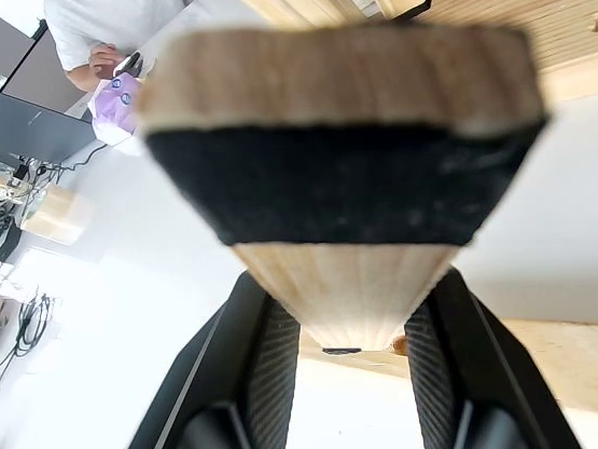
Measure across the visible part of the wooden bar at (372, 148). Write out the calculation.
Real span ≈ 4.4 cm
Edge pixels: (226, 29), (476, 232)
Span in pixels = √((476 - 226)² + (232 - 29)²) = 322 px
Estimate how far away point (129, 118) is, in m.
0.64
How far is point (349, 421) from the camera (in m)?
0.18
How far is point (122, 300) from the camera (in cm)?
39.7
